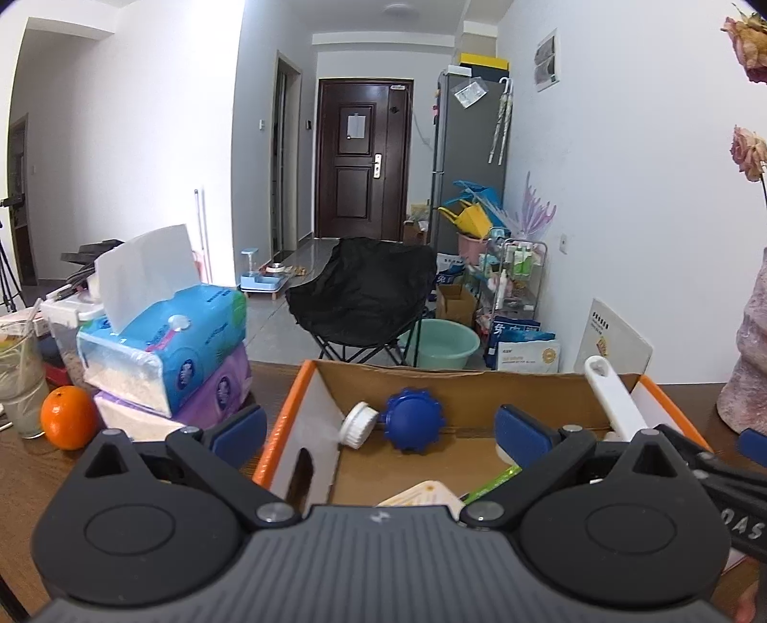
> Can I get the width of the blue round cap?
2 in or so.
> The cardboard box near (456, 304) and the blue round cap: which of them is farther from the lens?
The cardboard box.
